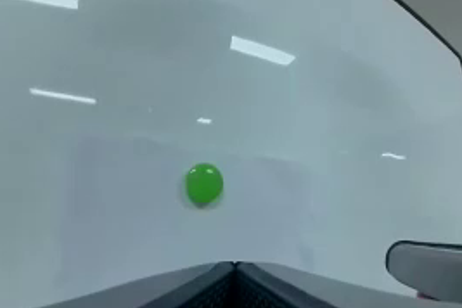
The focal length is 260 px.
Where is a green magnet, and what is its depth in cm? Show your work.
Location: (203, 186)
Opposite edges: (203, 163), (203, 206)
Apparent size = 206 - 163 = 43 px
True size: about 3.3 cm
Distance = focal length * true size / apparent size = 260 * 3.3 / 43 = 20.0 cm
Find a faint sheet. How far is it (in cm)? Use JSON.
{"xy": [270, 203], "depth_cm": 22.3}
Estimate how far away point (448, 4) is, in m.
2.001
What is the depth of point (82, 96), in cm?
17.0
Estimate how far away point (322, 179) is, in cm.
25.7
